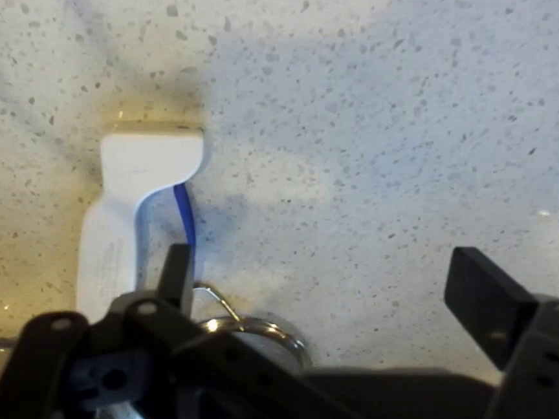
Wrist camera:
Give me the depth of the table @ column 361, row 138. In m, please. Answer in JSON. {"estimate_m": 0.24}
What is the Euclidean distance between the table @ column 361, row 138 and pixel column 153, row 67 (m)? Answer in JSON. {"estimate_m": 0.10}
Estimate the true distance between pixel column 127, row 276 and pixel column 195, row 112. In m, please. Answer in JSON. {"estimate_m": 0.09}
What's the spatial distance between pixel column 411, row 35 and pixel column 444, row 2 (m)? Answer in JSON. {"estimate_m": 0.02}
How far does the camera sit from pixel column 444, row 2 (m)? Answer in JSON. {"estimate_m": 0.21}
